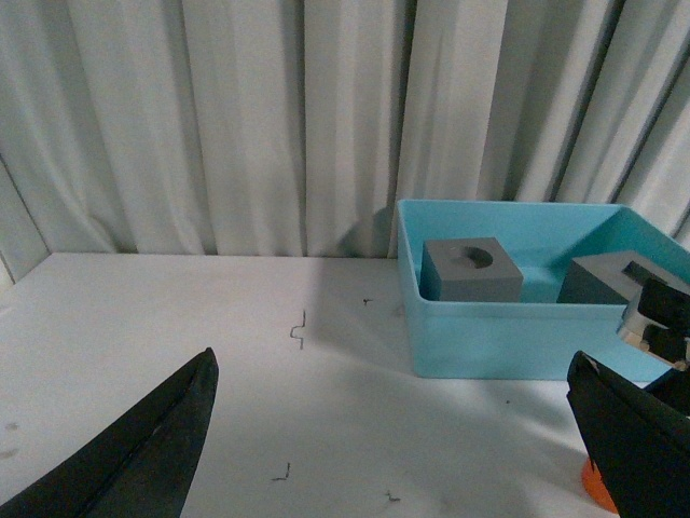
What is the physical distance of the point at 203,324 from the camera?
0.515 metres

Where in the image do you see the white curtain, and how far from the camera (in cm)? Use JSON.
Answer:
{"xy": [217, 120], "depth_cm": 51.9}

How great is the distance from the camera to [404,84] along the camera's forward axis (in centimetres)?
50.5

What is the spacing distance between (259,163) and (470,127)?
10.57 inches

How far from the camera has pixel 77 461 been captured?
65 millimetres

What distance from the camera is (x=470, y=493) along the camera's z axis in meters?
0.343

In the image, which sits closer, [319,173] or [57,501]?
[57,501]

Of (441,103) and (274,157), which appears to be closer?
(441,103)

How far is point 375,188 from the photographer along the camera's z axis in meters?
0.577

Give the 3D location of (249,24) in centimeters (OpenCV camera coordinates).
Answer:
(-10.3, -26.0, 46.1)

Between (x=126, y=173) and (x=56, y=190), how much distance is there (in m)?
0.106

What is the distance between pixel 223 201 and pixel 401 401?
1.161 feet

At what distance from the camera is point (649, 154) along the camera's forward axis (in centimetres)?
55.7

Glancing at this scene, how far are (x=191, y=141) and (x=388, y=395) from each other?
392 mm

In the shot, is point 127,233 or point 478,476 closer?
point 478,476

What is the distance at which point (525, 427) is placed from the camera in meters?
0.396

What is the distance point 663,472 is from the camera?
0.074 metres

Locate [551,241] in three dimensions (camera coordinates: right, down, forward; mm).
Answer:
(291, -34, 604)
